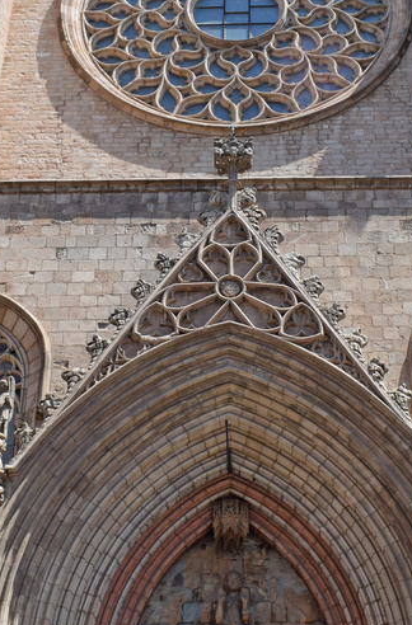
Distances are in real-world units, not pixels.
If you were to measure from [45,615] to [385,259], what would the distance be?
518 cm

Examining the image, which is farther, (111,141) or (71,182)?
(111,141)

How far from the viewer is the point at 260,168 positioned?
54.2 ft

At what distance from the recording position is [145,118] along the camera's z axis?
56.0 ft

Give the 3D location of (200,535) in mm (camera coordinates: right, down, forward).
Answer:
(-56, 2244, 11990)

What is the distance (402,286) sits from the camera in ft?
41.7

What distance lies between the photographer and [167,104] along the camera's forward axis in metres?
17.6

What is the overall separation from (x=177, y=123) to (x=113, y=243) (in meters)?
4.29

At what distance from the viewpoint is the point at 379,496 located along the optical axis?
11.3 meters

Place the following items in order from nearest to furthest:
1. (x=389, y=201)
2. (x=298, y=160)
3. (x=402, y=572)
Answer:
(x=402, y=572) < (x=389, y=201) < (x=298, y=160)

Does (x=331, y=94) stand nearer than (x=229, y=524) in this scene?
No

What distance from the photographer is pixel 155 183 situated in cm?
1356

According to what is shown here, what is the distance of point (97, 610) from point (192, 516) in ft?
4.48

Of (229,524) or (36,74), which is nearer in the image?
(229,524)

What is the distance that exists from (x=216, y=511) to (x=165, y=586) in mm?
887

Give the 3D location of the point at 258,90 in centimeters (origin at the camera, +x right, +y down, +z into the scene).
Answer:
(79, -334, 1769)

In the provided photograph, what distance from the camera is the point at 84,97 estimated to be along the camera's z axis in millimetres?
17471

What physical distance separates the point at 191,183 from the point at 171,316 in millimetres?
2128

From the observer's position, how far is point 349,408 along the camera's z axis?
11482 mm

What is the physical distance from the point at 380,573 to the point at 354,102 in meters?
8.15

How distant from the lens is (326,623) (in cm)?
1152

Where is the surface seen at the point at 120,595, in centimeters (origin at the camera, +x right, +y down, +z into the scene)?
(-82, 272, 1151)

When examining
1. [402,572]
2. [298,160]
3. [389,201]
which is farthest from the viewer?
[298,160]
